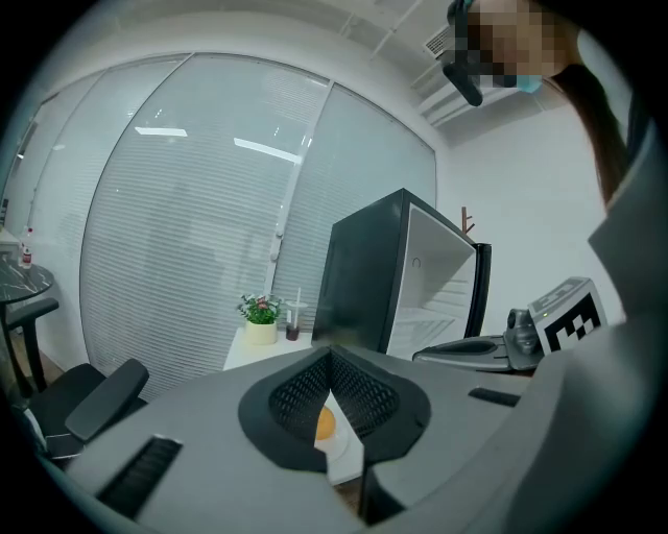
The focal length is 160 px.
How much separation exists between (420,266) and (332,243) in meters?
0.37

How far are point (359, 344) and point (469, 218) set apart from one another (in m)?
1.28

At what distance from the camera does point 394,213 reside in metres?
0.28

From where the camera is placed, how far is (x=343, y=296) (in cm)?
39.6

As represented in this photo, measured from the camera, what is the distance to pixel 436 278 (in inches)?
21.25

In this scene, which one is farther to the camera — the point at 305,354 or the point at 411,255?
the point at 411,255

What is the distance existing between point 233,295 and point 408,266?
2.352ft

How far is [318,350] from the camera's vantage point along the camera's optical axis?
3.90 inches

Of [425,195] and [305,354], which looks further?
[425,195]

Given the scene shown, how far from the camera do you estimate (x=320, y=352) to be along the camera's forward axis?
9.8 cm

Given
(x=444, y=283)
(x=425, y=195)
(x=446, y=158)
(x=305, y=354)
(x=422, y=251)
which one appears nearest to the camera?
(x=305, y=354)

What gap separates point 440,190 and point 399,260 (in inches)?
52.70

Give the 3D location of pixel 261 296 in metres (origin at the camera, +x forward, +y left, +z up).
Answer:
(0.518, 0.255, -0.105)

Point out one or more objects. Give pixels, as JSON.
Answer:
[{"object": "food", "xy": [325, 422]}]

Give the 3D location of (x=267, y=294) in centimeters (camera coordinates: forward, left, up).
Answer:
(63.1, 28.2, -11.8)

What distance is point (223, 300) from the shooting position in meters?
0.57

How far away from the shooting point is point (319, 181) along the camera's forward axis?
0.72m

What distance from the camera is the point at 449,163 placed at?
1.22m
